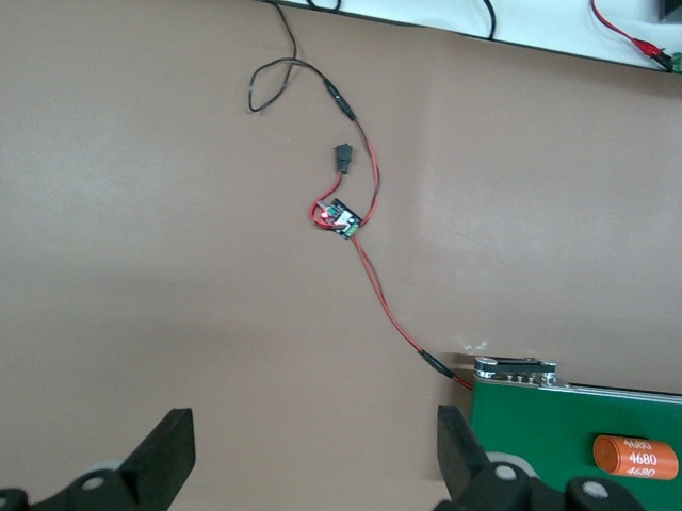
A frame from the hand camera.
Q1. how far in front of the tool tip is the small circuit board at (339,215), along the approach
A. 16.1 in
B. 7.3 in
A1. A.

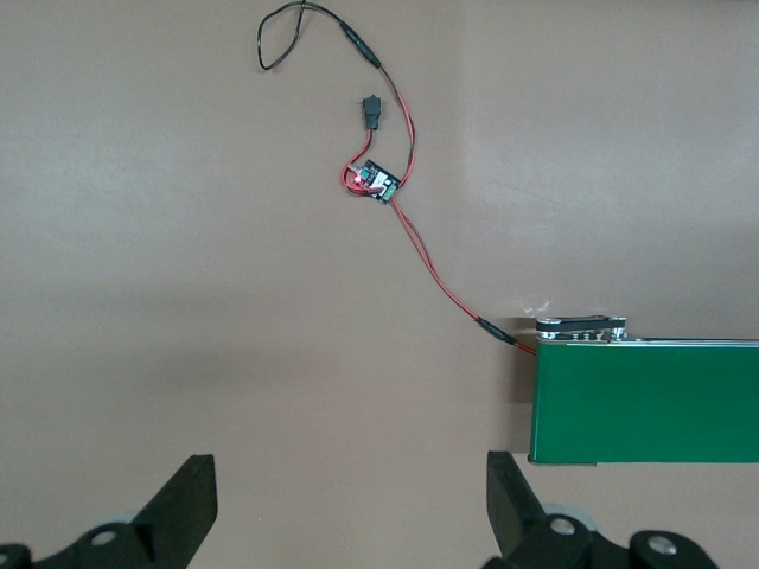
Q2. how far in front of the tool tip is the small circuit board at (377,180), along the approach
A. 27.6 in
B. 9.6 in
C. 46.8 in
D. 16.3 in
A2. D.

